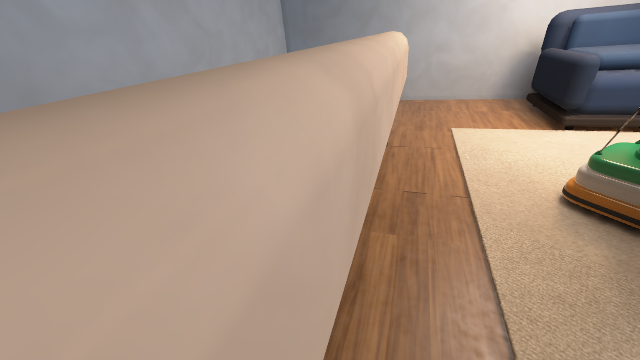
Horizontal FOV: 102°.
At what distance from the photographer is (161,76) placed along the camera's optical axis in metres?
2.09

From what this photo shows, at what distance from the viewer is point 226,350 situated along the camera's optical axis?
132 millimetres

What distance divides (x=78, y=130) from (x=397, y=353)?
1.02 m

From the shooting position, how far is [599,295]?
0.96 m

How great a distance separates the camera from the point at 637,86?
2.05 m

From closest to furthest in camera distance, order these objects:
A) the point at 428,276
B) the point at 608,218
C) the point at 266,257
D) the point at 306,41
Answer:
the point at 266,257 < the point at 428,276 < the point at 608,218 < the point at 306,41

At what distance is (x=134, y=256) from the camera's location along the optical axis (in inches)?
4.16

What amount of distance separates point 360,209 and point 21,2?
204.6cm

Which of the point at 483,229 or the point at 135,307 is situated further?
the point at 483,229

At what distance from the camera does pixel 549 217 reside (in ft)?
4.41

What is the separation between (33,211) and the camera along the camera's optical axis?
0.09 metres

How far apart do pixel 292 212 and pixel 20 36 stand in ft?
6.68

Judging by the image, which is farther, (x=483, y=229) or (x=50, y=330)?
(x=483, y=229)

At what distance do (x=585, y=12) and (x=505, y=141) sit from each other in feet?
5.45

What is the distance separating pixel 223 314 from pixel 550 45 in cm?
384.7

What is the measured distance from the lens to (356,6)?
3.46 m

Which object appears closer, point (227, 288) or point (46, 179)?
point (46, 179)

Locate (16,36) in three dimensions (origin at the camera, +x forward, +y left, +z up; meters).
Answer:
(1.323, 1.541, 0.728)

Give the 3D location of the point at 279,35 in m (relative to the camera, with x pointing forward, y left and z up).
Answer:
(3.783, 0.588, 2.097)

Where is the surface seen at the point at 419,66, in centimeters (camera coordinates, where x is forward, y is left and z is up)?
(356.6, -136.1, 155.3)

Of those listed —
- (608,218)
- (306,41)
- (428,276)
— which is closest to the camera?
(428,276)

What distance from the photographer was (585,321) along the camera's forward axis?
881mm

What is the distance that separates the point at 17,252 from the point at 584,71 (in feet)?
10.31
